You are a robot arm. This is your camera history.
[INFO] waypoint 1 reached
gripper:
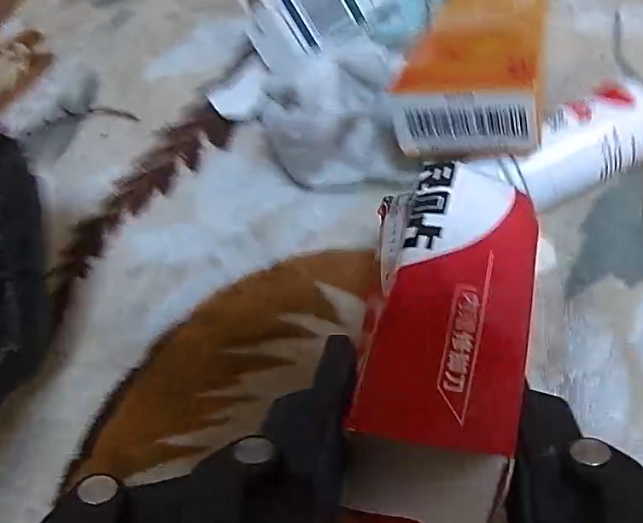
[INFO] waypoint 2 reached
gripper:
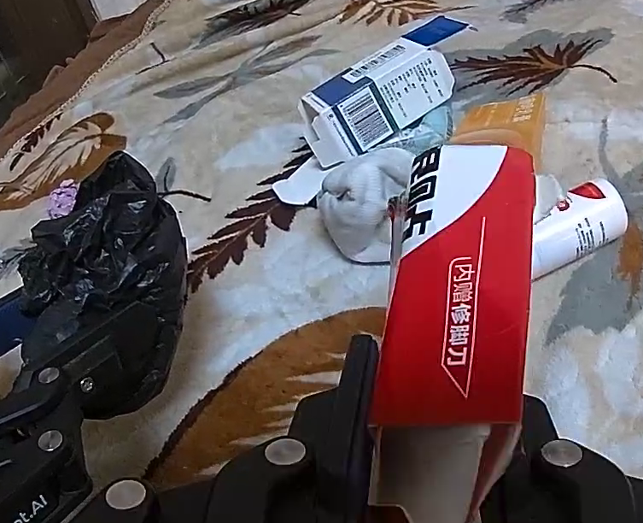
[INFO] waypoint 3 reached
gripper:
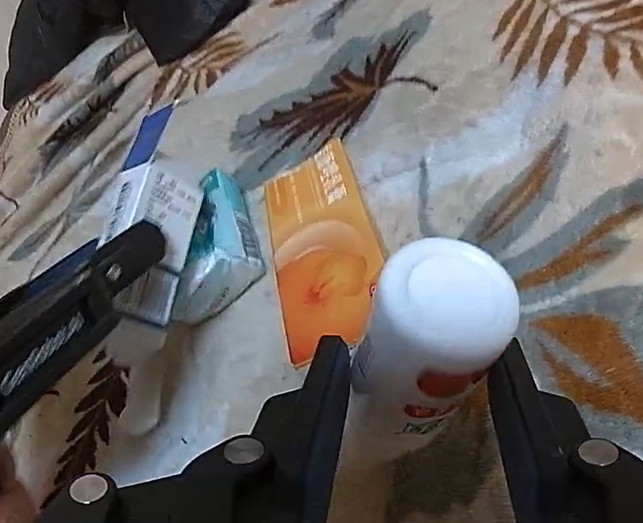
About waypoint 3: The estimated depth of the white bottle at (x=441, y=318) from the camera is 3.9 in.
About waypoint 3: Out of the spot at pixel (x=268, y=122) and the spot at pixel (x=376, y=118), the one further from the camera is the spot at pixel (x=268, y=122).
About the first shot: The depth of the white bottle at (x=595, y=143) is 5.8 in.
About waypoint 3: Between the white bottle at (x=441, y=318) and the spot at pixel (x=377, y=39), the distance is 11.1 in.
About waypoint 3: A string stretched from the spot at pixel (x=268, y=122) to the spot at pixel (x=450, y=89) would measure 5.2 in.
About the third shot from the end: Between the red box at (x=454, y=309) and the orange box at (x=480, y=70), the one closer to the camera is the red box.
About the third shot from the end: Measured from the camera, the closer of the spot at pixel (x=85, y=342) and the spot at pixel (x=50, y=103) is the spot at pixel (x=85, y=342).
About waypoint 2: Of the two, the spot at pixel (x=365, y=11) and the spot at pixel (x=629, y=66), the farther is the spot at pixel (x=365, y=11).
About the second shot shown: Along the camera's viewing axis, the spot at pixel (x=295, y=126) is 14.3 in out.
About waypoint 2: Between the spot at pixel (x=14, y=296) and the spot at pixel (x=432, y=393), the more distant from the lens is the spot at pixel (x=14, y=296).
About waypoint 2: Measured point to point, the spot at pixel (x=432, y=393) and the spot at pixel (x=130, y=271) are 4.8 in apart.
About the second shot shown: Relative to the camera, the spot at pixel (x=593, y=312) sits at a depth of 7.7 in.
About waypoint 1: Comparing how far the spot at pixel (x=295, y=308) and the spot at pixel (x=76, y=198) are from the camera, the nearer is the spot at pixel (x=295, y=308).
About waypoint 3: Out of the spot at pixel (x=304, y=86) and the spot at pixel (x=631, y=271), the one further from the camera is the spot at pixel (x=304, y=86).
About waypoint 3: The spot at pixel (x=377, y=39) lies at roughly 13.0 in from the camera.
